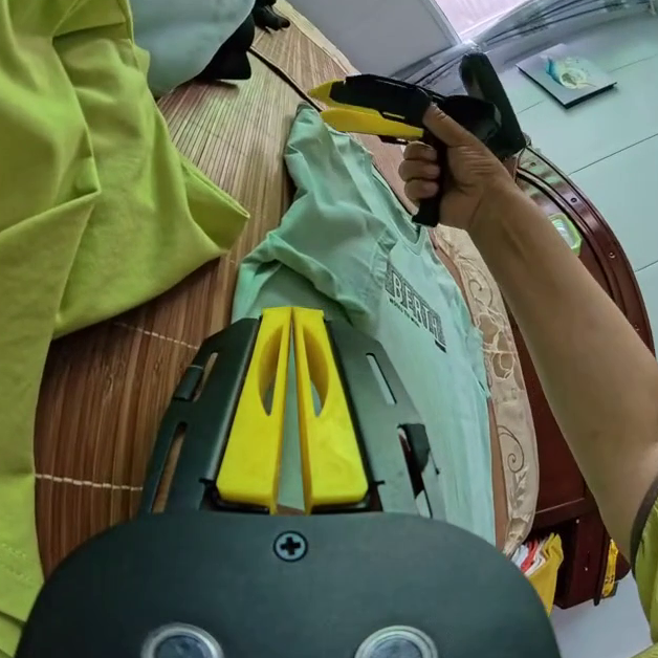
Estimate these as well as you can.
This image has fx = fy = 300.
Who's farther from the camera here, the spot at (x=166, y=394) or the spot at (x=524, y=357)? spot at (x=524, y=357)
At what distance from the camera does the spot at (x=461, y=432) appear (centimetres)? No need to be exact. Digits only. 48
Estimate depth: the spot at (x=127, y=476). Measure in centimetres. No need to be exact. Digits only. 11
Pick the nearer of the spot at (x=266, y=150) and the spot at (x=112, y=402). spot at (x=112, y=402)
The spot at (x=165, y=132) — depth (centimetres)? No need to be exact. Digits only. 14
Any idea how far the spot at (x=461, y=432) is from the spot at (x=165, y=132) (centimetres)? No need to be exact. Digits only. 57
